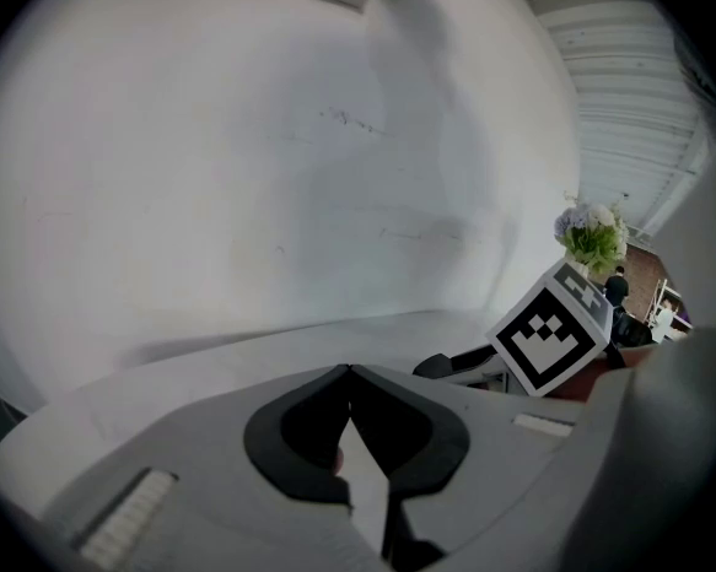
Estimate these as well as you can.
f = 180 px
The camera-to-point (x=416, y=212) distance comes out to 30.6cm.
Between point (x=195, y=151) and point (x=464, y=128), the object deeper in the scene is point (x=464, y=128).
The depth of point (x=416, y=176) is 27.7cm.
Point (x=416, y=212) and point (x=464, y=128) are 21.9cm apart.
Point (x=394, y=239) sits 30.9cm from the camera.
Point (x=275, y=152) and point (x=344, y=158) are 9.2cm apart.
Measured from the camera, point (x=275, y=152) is 18.5cm away.
